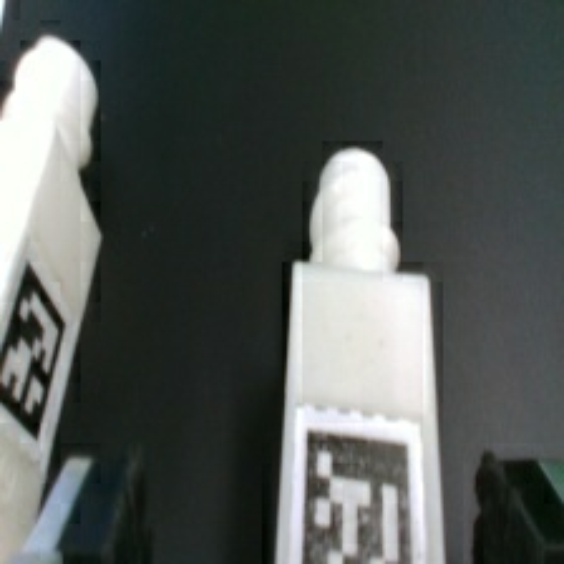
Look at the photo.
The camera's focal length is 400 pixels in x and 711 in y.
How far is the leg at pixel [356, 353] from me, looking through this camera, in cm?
8.3 cm

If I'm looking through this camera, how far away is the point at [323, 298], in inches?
3.4 in

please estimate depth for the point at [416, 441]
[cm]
7.7 cm

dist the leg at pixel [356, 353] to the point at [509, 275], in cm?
6.7 cm

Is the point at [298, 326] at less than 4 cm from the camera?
no

